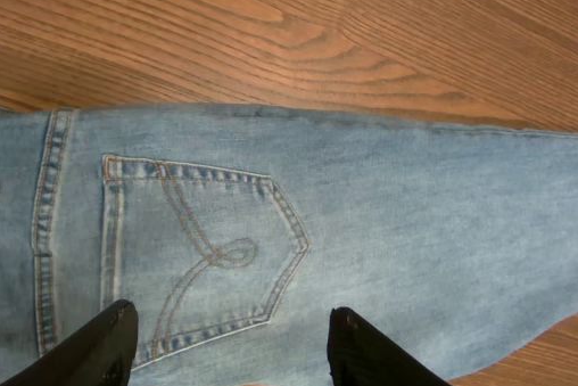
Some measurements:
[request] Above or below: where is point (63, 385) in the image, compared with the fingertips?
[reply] Below.
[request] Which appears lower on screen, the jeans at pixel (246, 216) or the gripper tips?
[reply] The gripper tips.
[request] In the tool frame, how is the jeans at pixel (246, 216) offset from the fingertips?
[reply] Right by 0.3 inches, then down by 2.6 inches, then forward by 6.6 inches.
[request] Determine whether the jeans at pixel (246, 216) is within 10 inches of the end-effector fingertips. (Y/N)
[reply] Y.
